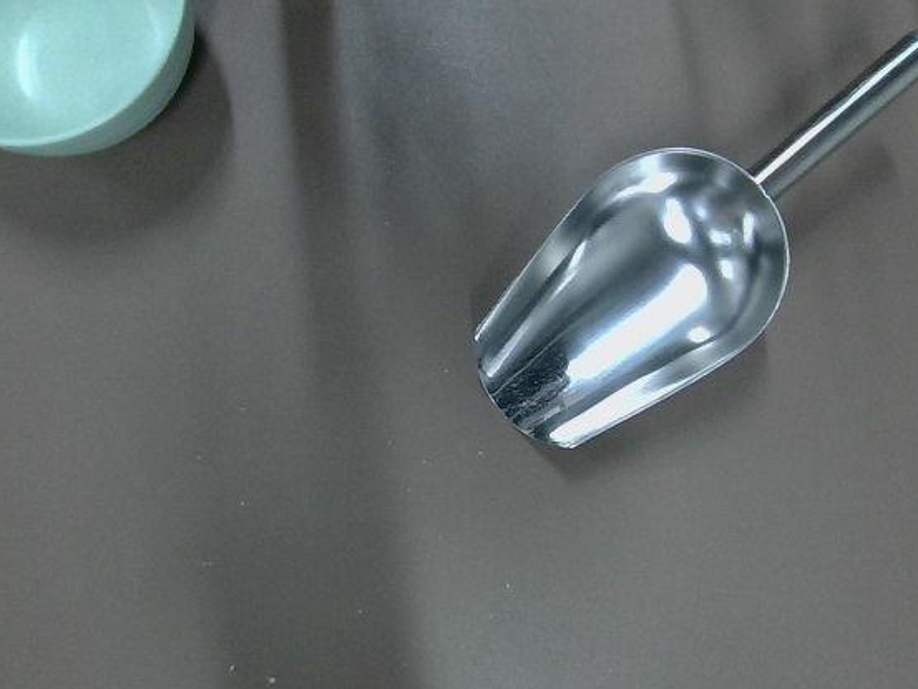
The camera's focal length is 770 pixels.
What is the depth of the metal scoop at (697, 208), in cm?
33.0
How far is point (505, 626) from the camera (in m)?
0.355
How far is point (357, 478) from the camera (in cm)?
36.0
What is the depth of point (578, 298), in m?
0.343
